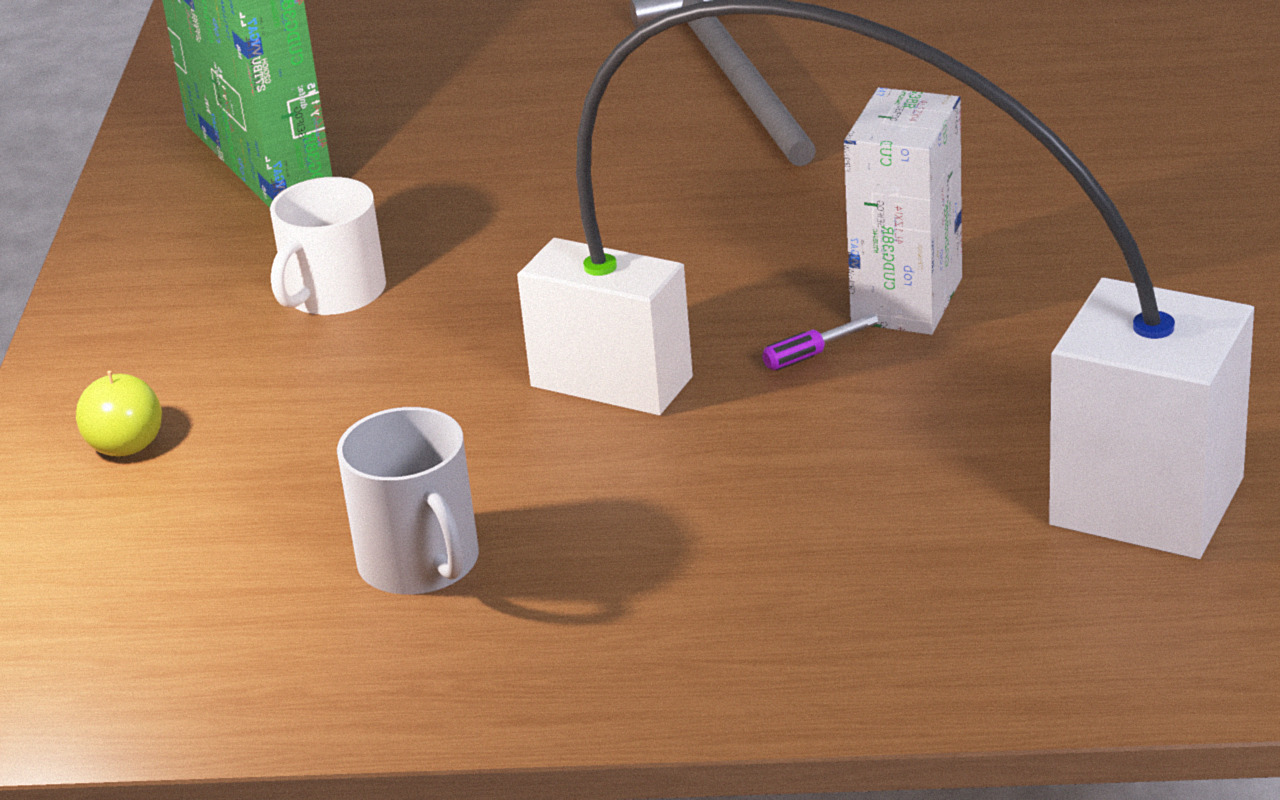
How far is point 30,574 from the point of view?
1876mm

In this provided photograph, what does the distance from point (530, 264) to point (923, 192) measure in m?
0.297

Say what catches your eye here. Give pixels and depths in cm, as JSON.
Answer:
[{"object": "screwdriver", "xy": [809, 343], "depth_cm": 201.5}]

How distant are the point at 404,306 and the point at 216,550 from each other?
0.329 m

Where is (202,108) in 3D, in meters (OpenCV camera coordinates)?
(-0.388, -0.259, 2.356)

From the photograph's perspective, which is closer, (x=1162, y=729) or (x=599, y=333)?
(x=1162, y=729)

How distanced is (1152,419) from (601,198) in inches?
25.83

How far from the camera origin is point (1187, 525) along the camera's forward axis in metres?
1.776

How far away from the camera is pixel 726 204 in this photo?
87.72 inches

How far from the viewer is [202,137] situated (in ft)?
7.834

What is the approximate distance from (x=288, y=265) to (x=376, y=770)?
57.1 centimetres

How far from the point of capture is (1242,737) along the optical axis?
1.641 m

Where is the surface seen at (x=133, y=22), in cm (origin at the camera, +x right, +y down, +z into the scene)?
(-77.4, -57.7, 405.6)

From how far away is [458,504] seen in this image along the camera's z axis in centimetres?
180.6

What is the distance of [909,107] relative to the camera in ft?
6.574

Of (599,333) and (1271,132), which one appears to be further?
(1271,132)

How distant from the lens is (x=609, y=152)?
7.604 ft
